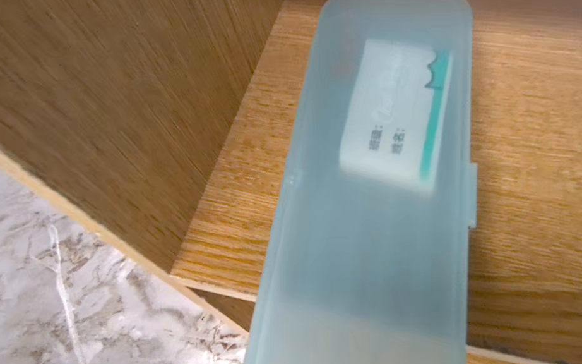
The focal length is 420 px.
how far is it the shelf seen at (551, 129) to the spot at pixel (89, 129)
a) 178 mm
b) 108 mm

a)

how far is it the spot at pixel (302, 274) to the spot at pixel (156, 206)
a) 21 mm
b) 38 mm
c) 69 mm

c)

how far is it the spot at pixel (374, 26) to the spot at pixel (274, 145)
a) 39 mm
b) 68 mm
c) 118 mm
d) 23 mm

b)

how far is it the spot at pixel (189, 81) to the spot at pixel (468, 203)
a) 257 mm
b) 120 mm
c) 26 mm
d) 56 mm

b)

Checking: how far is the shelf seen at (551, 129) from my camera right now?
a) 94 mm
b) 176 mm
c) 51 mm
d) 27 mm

b)

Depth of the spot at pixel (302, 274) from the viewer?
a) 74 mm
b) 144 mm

b)

